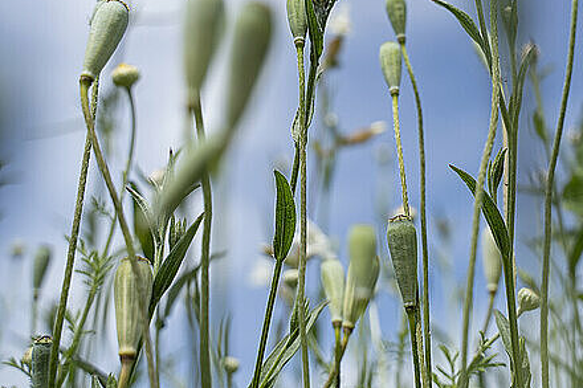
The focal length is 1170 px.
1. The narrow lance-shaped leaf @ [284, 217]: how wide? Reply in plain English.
Side to side, the width of the narrow lance-shaped leaf @ [284, 217] is about 0.4 cm.
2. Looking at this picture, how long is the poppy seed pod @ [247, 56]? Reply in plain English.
Judging from the image, the poppy seed pod @ [247, 56] is about 1.8 cm long.
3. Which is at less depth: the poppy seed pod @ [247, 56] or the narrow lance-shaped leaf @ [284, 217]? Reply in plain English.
Weighing the poppy seed pod @ [247, 56] against the narrow lance-shaped leaf @ [284, 217] for camera distance, the nearer is the poppy seed pod.
